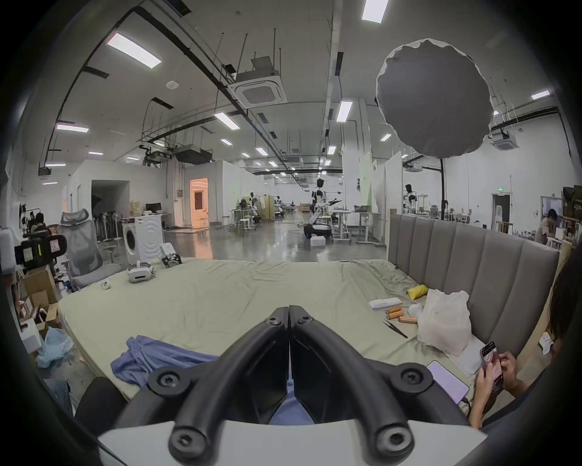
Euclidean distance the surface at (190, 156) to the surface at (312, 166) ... 543.3cm.
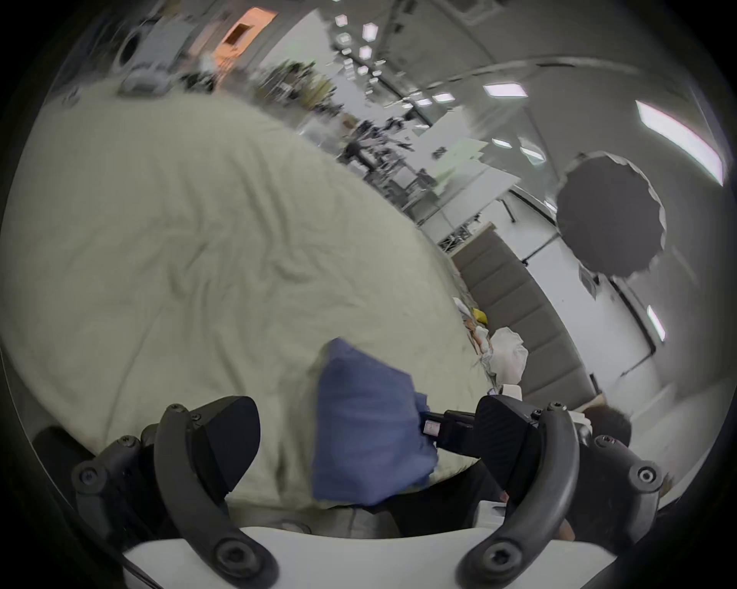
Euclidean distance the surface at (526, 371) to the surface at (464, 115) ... 649.4cm.
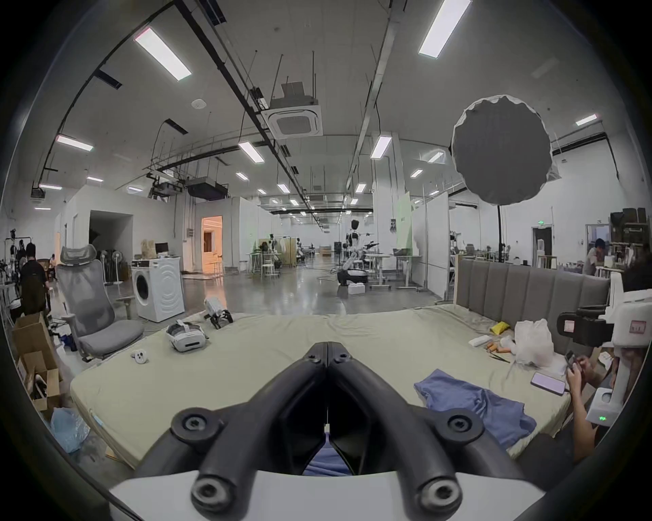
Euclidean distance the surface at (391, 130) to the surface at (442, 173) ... 328.4cm.
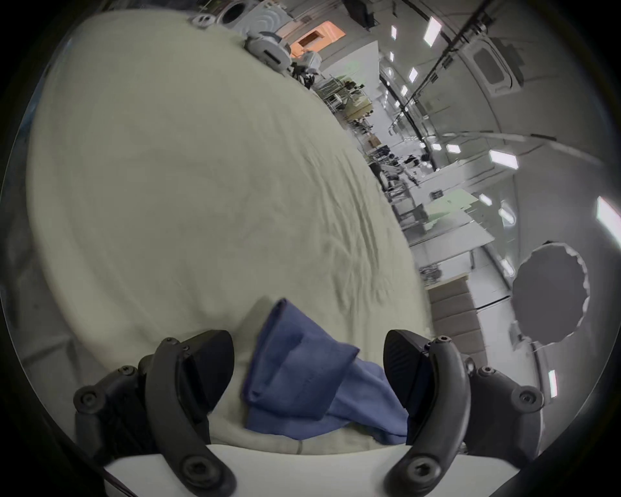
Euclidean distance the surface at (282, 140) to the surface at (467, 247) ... 328.5cm.
